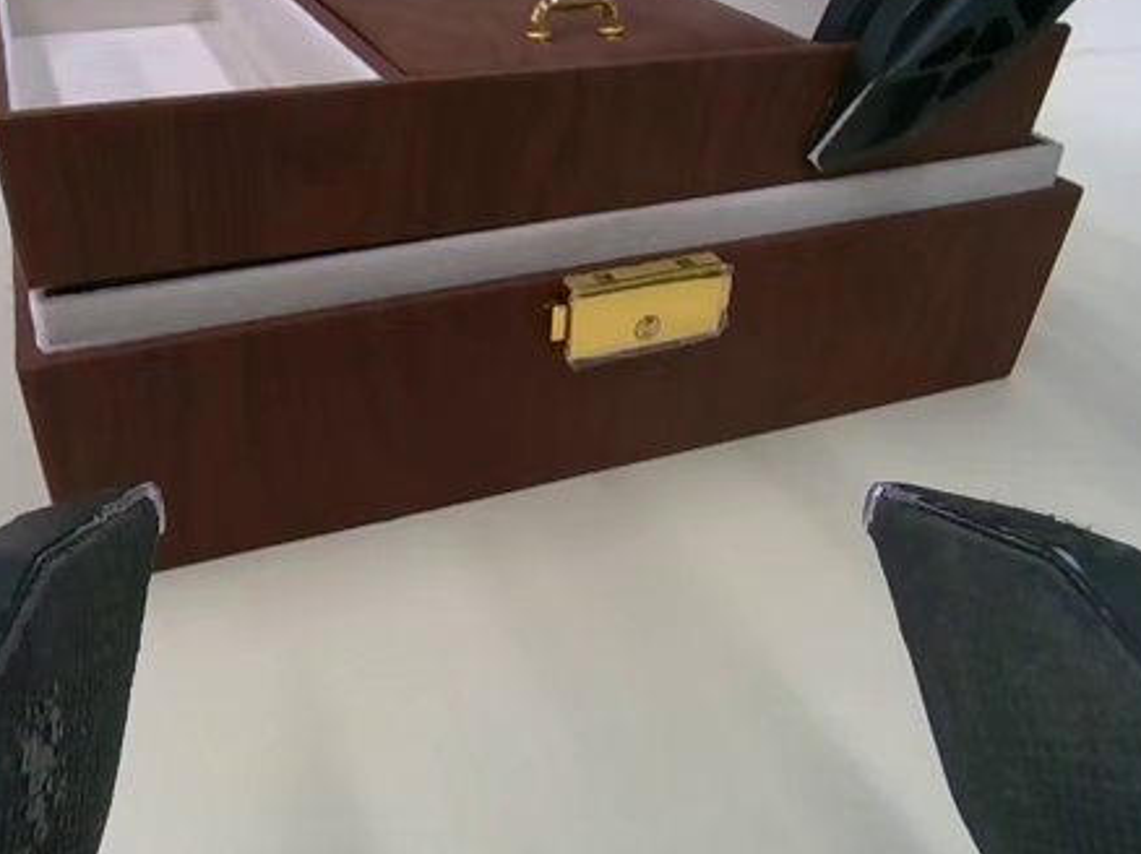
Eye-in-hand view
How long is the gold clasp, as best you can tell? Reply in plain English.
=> About 3.7 cm.
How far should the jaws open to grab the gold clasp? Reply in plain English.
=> The gold clasp: about 1.7 cm.
